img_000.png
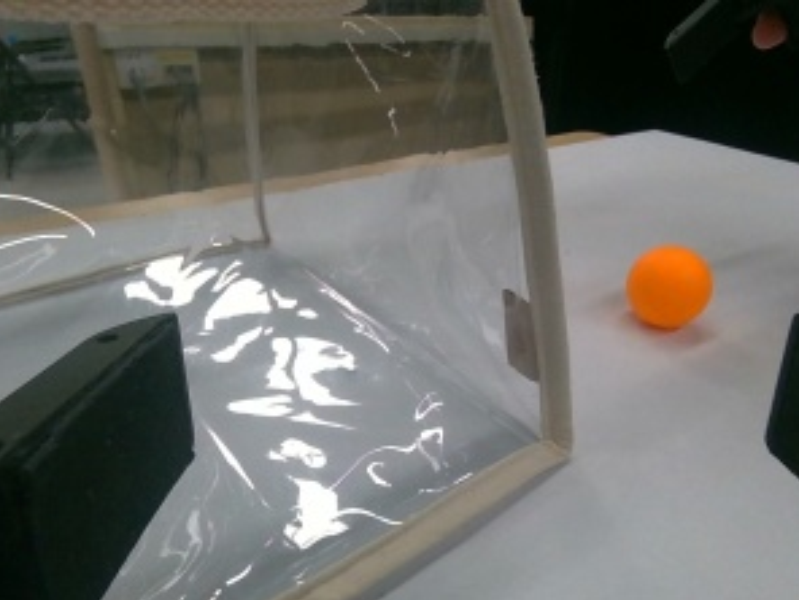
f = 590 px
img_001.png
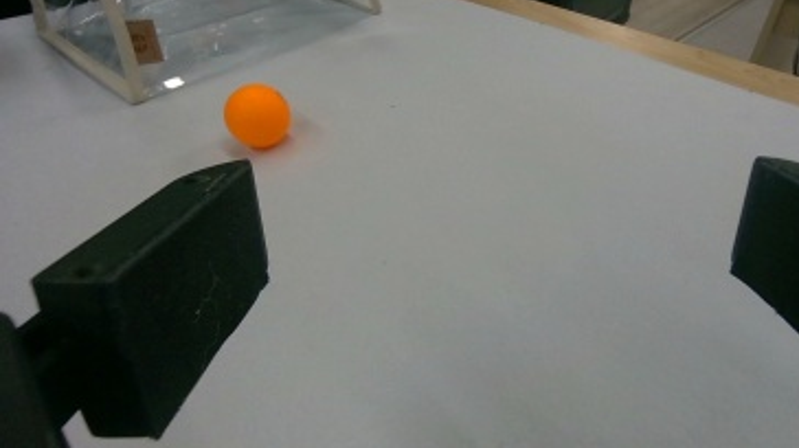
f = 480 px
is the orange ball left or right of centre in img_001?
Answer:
left
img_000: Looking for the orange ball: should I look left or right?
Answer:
right
